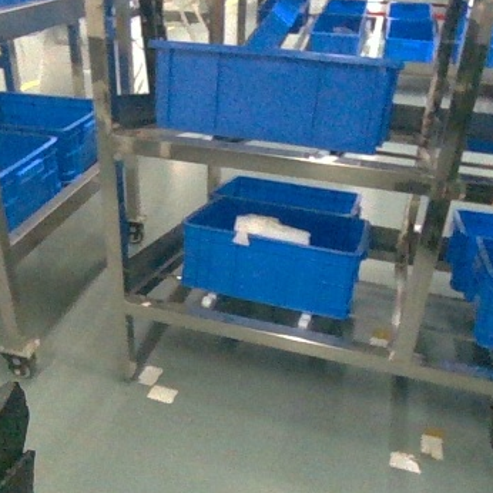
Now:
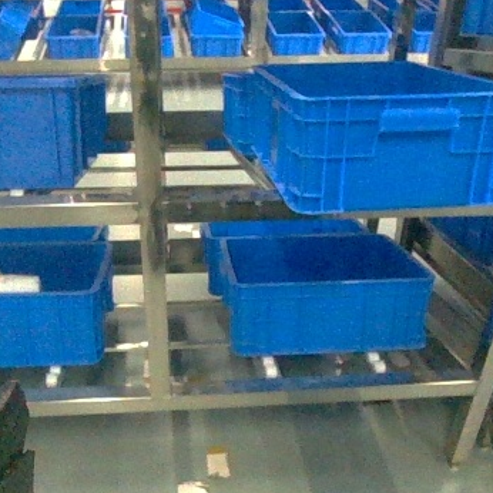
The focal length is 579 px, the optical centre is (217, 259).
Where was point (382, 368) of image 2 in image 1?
out of view
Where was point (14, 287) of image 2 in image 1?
[289, 237]
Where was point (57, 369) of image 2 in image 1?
[308, 316]
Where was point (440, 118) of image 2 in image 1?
out of view
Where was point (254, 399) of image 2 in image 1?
[491, 388]
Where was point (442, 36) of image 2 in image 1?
out of view
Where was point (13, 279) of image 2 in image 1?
[289, 231]
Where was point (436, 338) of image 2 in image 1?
out of view
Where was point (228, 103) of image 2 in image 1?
out of view
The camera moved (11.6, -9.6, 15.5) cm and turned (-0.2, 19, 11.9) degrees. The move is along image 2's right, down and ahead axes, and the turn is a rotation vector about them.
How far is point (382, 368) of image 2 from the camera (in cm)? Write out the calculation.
Match in image 1: out of view, so can't triangulate
Estimated depth: about 118.0 cm
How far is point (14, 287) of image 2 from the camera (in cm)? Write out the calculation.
Match in image 1: (289, 237)
Lens distortion: small
Corrected for the turn = (289, 237) rotated by (0.2, -19, -11.9) degrees = (90, 240)
Parallax in x = 90 - 14 = 76 px
Pixels from centre = 90 - 217 = -127 px
Depth = (focal length * move right - pixels from centre * move ahead) / parallax = (579 * 11.6 - (-127) * 15.5) / 76 = (6716.4 - (-1968.5)) / 76 = 8684.9 / 76 = 114.3 cm
